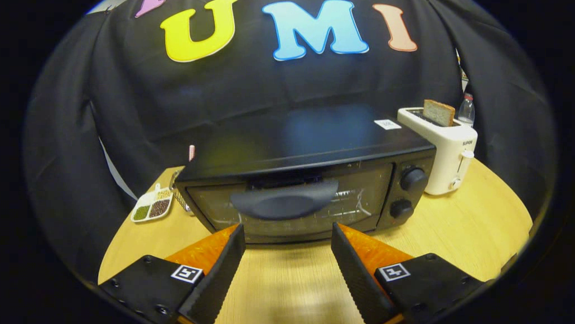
* **which nearer the spot at pixel (398, 73) or the spot at pixel (362, 258):** the spot at pixel (362, 258)
* **the spot at pixel (280, 36) depth from viewpoint:** 19.2 inches
* **the spot at pixel (153, 85) observed depth:** 20.0 inches
* **depth reading for the spot at pixel (185, 139):** 25.8 inches
